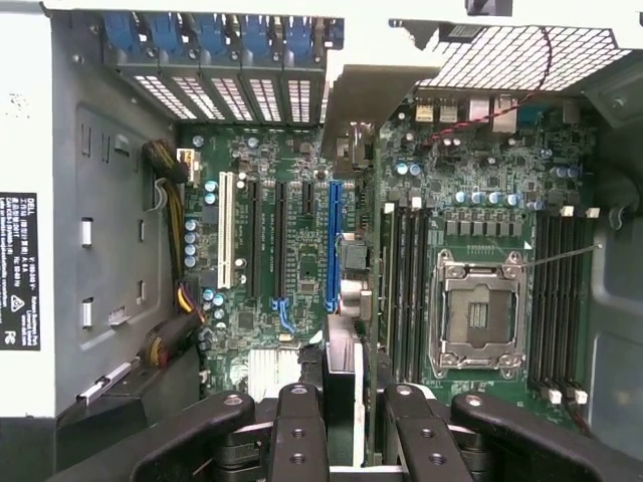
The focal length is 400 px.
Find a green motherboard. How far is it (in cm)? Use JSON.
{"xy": [252, 302], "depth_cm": 30.5}
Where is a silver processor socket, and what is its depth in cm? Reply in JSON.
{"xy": [477, 312], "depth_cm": 31.0}
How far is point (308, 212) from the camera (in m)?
0.30
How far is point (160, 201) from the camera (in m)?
0.25
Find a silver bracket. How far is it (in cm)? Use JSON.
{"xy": [342, 371], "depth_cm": 12.1}
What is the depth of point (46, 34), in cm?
15.5
